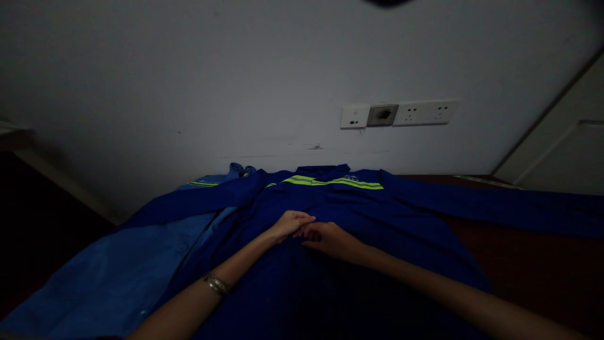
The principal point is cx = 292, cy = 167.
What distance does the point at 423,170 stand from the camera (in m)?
0.56

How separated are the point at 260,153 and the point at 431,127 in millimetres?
642

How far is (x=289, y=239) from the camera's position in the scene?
32.8cm

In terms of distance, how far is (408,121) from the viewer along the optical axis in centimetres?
47.9

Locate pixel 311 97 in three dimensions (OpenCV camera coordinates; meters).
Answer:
(0.065, -0.322, 0.502)

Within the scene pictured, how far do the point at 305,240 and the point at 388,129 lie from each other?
0.53 metres

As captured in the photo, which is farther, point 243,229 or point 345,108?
point 345,108

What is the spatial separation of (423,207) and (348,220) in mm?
221

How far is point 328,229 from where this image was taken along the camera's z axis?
27.7 centimetres

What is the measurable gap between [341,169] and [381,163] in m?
0.15

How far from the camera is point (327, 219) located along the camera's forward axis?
1.182ft

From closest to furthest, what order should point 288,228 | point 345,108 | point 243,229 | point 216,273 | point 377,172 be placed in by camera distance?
1. point 216,273
2. point 288,228
3. point 243,229
4. point 345,108
5. point 377,172

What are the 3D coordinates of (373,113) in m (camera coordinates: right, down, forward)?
(0.266, -0.239, 0.480)

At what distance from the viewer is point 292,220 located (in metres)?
0.33

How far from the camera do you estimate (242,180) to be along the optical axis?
58.8 centimetres

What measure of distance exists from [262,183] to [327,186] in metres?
0.24

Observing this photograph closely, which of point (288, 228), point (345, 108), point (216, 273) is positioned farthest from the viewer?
point (345, 108)

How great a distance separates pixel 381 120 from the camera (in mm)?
492

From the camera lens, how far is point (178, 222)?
1.302ft

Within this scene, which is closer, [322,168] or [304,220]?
[304,220]

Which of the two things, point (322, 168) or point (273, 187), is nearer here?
point (273, 187)

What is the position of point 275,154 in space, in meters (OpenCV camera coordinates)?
(-0.075, -0.078, 0.634)

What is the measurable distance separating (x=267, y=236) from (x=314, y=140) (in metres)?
0.45
